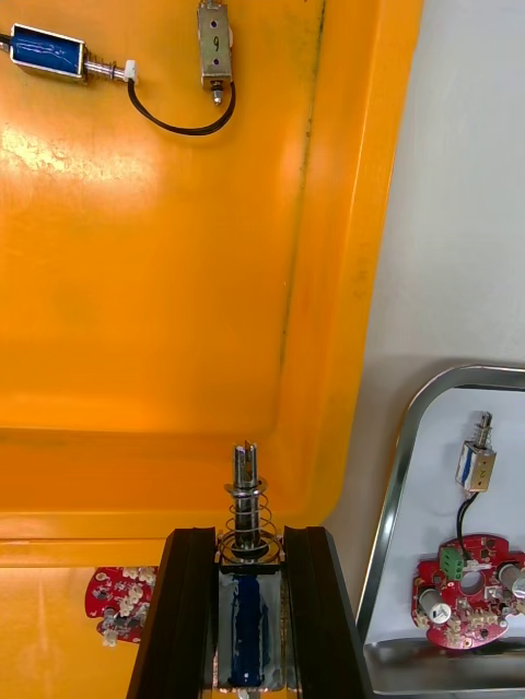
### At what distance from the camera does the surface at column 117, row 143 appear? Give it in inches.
8.3 inches, roughly.

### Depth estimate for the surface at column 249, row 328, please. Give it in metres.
Maybe 0.245 metres.

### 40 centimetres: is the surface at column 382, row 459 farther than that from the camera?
no

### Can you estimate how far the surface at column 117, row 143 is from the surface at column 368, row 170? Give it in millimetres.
Roughly 124 millimetres.

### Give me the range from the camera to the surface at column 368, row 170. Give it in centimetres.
16.4 centimetres from the camera.

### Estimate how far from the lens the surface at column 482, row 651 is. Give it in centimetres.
It's roughly 33.1 centimetres from the lens.

